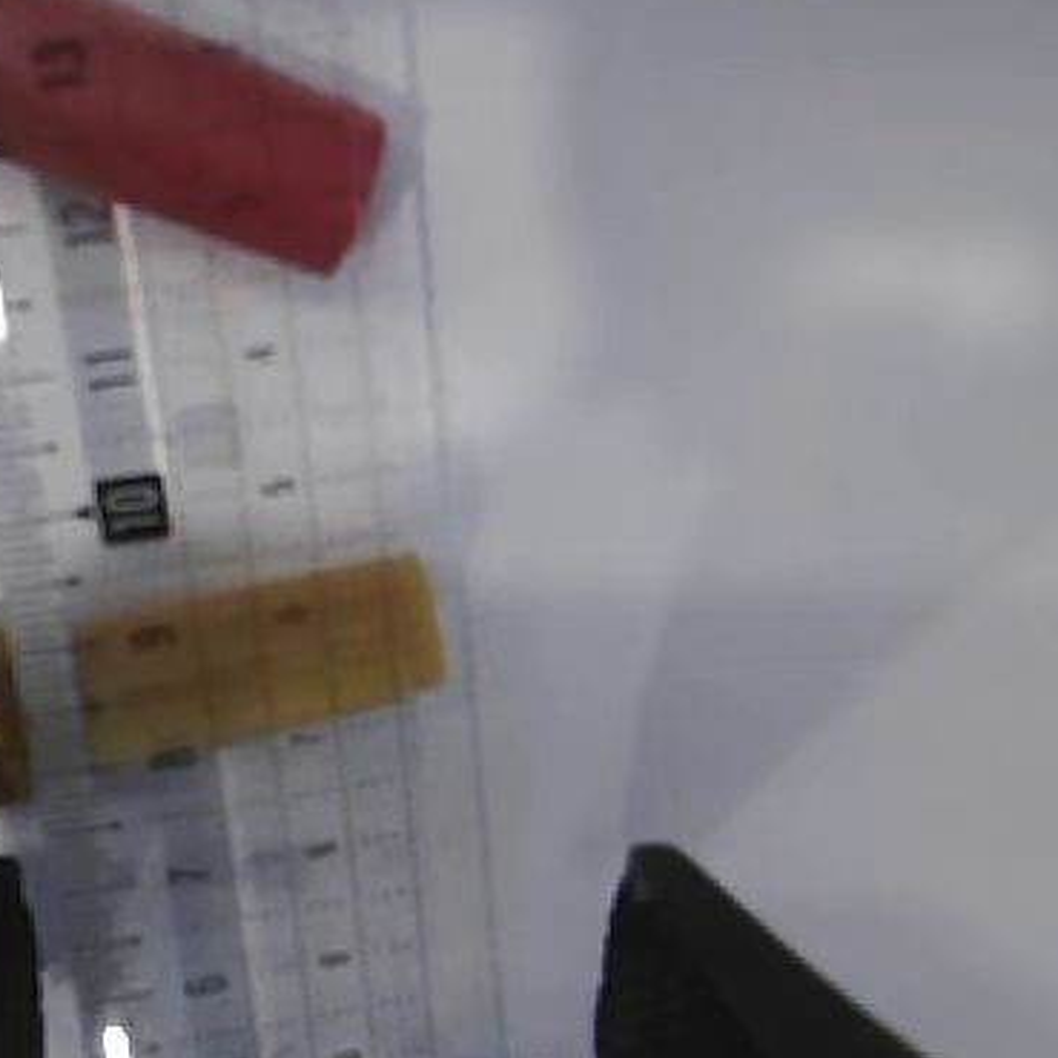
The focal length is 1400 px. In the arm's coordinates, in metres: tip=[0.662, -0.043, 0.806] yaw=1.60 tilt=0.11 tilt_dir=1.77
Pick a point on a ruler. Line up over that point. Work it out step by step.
Ruler: at (199, 420)
Spot straight below the gripper: (306, 846)
Offset right in the image ≈ -0.009 m
Offset up in the image ≈ 0.038 m
Image right, in the arm's axes = (cos(yaw), sin(yaw)) = (cos(1.60), sin(1.60)) = (-0.029, 1.000)
Image up, in the arm's axes = (-sin(yaw), cos(yaw)) = (-1.000, -0.029)
Move = offset right × image right + offset up × image up = -0.009 × (-0.029, 1.000) + 0.038 × (-1.000, -0.029) = (-0.038, -0.010) m
Goal = tip + move = (0.662, -0.043) + (-0.038, -0.010) = (0.624, -0.053) m
Distance to move = √((-0.038)² + (-0.010)²) = 0.039 m
Lined up before moving (within 0.02 m)? 0.039 ≥ 0.02, so no
